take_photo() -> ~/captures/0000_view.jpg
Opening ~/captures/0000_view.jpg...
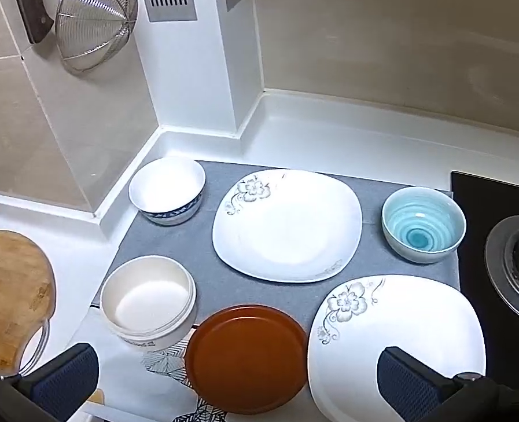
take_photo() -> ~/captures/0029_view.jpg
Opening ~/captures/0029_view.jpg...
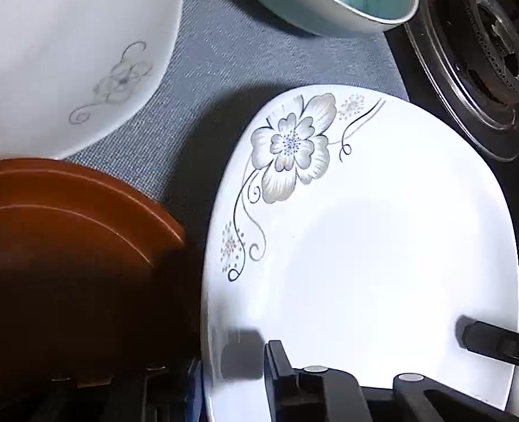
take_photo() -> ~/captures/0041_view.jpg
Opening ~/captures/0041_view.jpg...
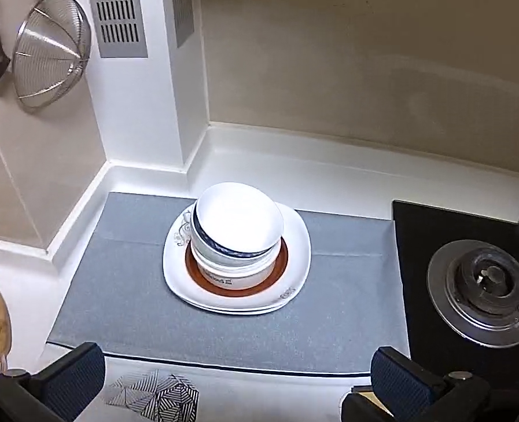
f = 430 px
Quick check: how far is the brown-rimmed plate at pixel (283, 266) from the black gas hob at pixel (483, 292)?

about 30.2cm

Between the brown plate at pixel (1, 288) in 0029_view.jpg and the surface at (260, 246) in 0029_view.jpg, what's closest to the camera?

the brown plate at pixel (1, 288) in 0029_view.jpg

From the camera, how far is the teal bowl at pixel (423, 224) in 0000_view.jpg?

about 61.1cm

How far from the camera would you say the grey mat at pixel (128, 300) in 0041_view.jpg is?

about 59.8cm

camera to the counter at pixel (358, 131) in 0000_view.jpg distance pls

about 78.3cm

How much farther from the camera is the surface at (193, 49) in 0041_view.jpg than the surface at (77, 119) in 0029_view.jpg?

56.1cm

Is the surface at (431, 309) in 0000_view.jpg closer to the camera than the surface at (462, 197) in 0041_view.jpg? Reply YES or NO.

YES

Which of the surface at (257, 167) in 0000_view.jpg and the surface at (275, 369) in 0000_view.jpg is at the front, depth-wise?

the surface at (275, 369) in 0000_view.jpg

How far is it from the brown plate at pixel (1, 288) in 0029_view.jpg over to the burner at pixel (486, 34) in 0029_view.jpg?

about 34.6cm

